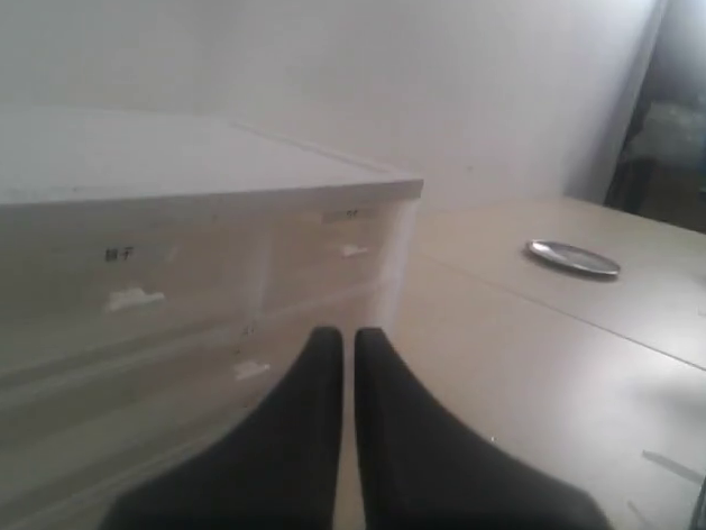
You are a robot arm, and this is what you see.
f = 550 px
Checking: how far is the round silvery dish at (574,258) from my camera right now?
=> 1145 millimeters
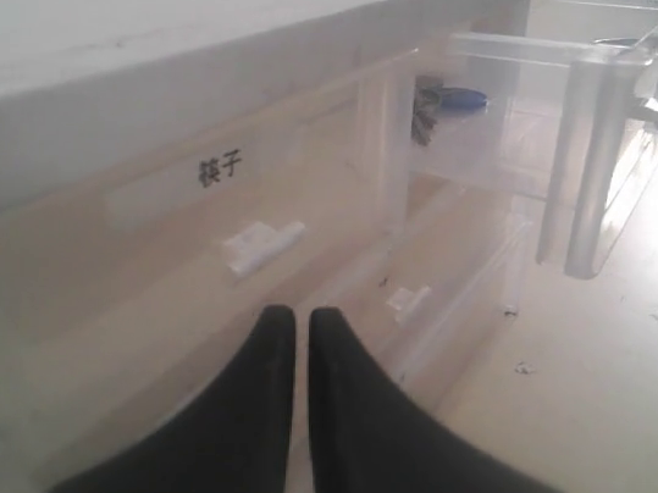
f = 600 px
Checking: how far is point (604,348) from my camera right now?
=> 388 millimeters
